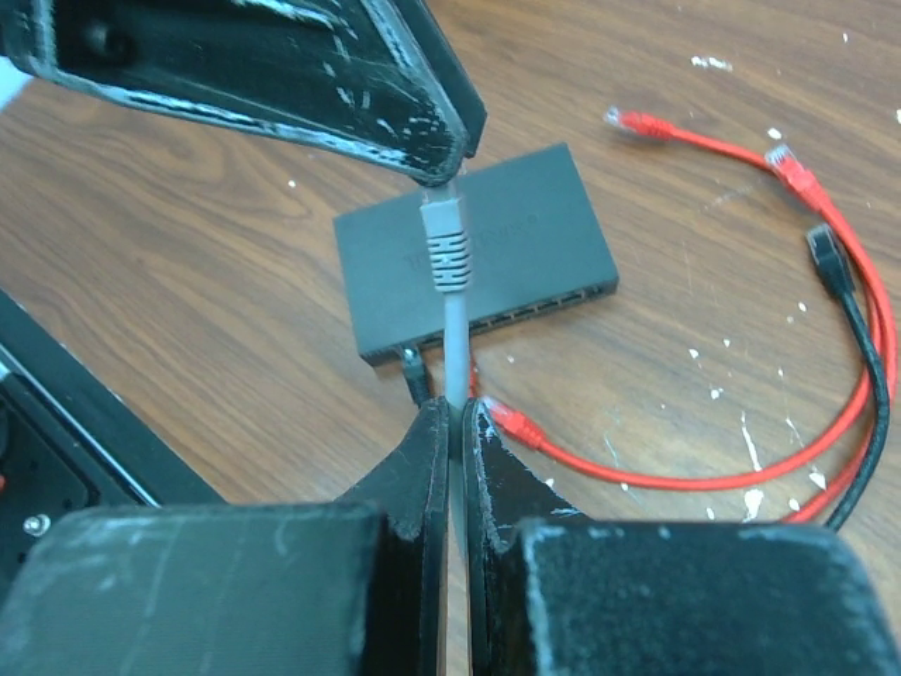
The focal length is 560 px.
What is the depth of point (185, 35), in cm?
10.7
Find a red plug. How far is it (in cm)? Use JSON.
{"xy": [514, 423], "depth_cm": 31.4}
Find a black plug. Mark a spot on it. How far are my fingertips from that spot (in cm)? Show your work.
Where the fingertips would meet: at (456, 413), depth ≈ 14.9 cm
Black plug: at (831, 259), depth ≈ 31.0 cm
Forward = object depth − fingertip depth = 31.0 − 14.9 = 16.1 cm
Right of the fingertips ≈ 21.0 cm
Down from the fingertips ≈ -6.7 cm
Distance = √(forward² + right² + down²) = √(16.1² + 21.0² + (-6.7)²) = 27.3 cm
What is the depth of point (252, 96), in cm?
11.2
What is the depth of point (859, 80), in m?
0.354
